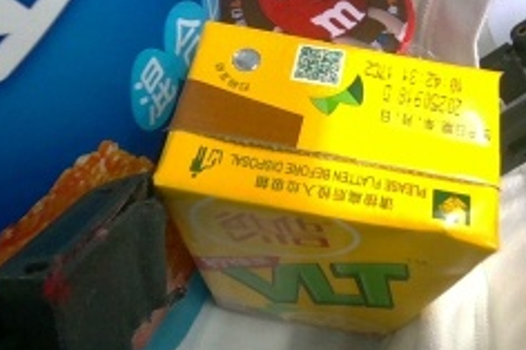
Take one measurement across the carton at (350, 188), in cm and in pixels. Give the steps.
Real size: about 6.1 cm
Opposite edges: (164, 155), (496, 214)
Size in pixels = sqrt((496 - 164)^2 + (214 - 155)^2) = 337 px
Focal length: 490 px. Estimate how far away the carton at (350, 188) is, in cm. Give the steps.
Depth = focal length * real size / size in pixels = 490 * 6.1 / 337 = 8.9 cm
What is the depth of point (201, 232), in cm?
10.5
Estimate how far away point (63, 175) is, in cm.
8.8
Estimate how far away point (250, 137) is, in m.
0.092
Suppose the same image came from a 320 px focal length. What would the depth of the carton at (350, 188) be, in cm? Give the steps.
Depth = focal length * real size / size in pixels = 320 * 6.1 / 337 = 5.8 cm
